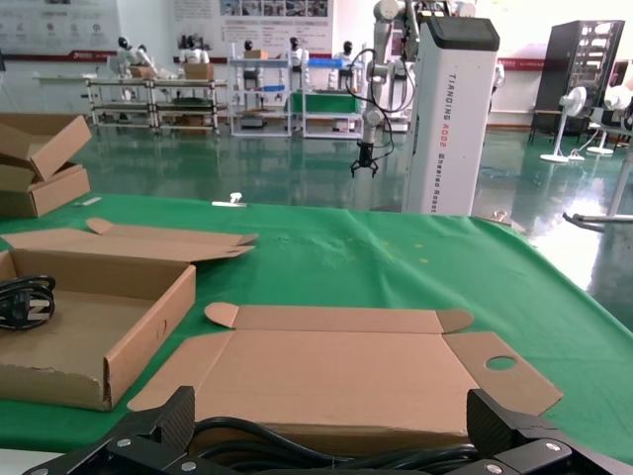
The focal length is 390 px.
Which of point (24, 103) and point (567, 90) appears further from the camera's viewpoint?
point (24, 103)

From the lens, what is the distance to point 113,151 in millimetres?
3674

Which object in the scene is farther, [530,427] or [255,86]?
[255,86]

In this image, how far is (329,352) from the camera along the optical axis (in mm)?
372

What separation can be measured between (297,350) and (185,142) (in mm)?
4148

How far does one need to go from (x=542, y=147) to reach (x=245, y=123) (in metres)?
3.385

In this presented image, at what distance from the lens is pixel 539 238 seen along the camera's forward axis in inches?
87.56

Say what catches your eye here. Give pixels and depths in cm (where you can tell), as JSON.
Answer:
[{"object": "cord", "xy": [296, 455]}, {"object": "lid", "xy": [336, 370], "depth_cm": 33.9}]

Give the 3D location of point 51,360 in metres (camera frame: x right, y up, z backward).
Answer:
(-0.255, -0.117, -0.367)

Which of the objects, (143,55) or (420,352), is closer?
(420,352)

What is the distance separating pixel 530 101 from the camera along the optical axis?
468.1 cm

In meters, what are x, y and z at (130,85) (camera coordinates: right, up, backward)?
(-2.234, 1.821, -4.560)

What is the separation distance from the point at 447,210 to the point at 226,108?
374.0 centimetres

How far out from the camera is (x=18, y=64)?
15.635 ft

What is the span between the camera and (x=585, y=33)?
3.949 metres

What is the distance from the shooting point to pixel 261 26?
463.7cm

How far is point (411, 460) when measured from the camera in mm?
228

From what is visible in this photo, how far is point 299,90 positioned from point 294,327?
13.644 feet
